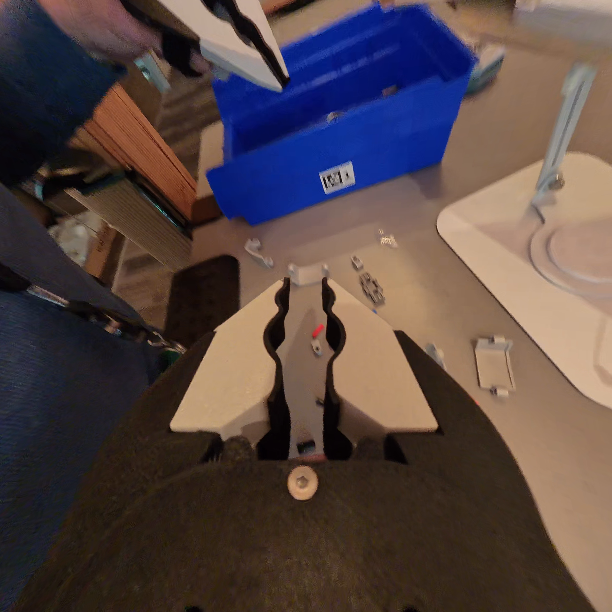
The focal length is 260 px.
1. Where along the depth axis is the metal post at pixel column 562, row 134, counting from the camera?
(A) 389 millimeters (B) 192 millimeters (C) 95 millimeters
(B) 192 millimeters
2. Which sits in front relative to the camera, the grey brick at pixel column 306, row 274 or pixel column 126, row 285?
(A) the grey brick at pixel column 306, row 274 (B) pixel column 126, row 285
(A) the grey brick at pixel column 306, row 274
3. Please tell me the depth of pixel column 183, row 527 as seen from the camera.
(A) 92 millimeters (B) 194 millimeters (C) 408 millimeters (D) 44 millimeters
(D) 44 millimeters
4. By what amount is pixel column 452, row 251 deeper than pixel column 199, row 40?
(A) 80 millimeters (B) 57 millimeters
(A) 80 millimeters
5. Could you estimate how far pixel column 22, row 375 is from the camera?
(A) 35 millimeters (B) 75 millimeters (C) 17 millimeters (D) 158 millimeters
(D) 158 millimeters
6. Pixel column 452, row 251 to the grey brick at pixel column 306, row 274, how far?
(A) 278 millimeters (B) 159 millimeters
(B) 159 millimeters
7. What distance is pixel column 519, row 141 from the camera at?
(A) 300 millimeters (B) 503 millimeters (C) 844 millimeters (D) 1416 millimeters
(A) 300 millimeters
